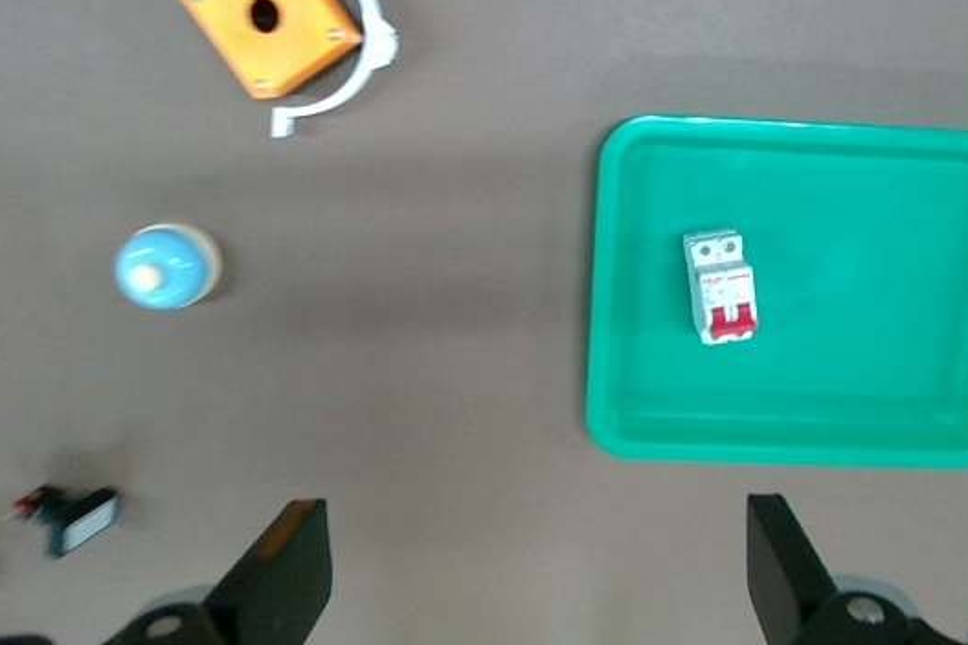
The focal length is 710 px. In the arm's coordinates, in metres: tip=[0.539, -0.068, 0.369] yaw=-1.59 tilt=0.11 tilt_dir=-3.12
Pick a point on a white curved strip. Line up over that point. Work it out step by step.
White curved strip: at (382, 45)
Going straight down, the gripper lands at: (562, 216)
Error right in the image: about -0.122 m
Error up in the image: about 0.125 m
Image right, in the arm's axes = (cos(yaw), sin(yaw)) = (cos(-1.59), sin(-1.59)) = (-0.019, -1.000)
Image up, in the arm's axes = (-sin(yaw), cos(yaw)) = (1.000, -0.019)
Move = error right * image right + error up * image up = -0.122 * (-0.019, -1.000) + 0.125 * (1.000, -0.019) = (0.127, 0.120) m
Goal = tip + move = (0.539, -0.068) + (0.127, 0.120) = (0.666, 0.052) m
Distance to move = sqrt(0.127^2 + 0.120^2) = 0.175 m
Lined up to begin with (within 0.02 m)? 0.175 >= 0.02, so no
